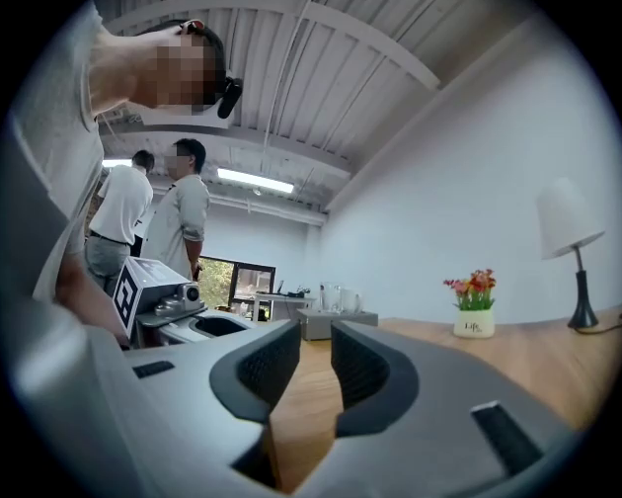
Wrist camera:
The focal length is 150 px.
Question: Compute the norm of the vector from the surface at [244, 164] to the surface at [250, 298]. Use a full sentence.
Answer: Between the surface at [244, 164] and the surface at [250, 298], the distance is 285 centimetres.

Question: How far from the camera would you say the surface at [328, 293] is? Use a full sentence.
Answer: The picture puts the surface at [328, 293] at a depth of 44 centimetres.

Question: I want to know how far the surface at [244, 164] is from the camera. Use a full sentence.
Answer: The camera is separated from the surface at [244, 164] by 247 centimetres.

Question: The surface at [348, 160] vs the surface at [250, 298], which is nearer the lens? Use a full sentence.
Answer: Depth-wise, of the surface at [348, 160] and the surface at [250, 298], the nearer is the surface at [348, 160].

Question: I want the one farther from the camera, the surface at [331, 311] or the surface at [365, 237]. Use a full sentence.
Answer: From the camera's viewpoint, the farther of the surface at [331, 311] and the surface at [365, 237] is the surface at [365, 237].

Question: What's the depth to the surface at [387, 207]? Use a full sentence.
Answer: The z-distance from the camera to the surface at [387, 207] is 152 centimetres.

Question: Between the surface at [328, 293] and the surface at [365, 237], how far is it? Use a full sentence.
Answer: The actual distance between the surface at [365, 237] and the surface at [328, 293] is close to 157 centimetres.

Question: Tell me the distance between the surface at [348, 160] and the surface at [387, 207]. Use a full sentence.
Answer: The distance from the surface at [348, 160] to the surface at [387, 207] is 129 centimetres.

